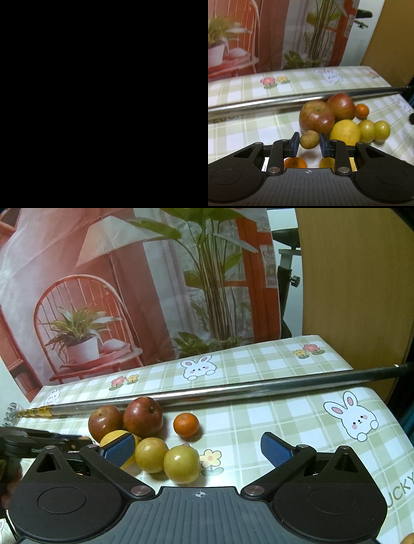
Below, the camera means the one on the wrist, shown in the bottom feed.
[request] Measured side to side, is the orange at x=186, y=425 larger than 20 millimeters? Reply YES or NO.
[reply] YES.
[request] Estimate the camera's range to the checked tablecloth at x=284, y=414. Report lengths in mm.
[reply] Approx. 271 millimeters.
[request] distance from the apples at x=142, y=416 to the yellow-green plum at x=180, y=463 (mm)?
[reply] Approx. 96 millimeters.
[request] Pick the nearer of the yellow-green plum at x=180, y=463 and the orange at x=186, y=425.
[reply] The yellow-green plum.
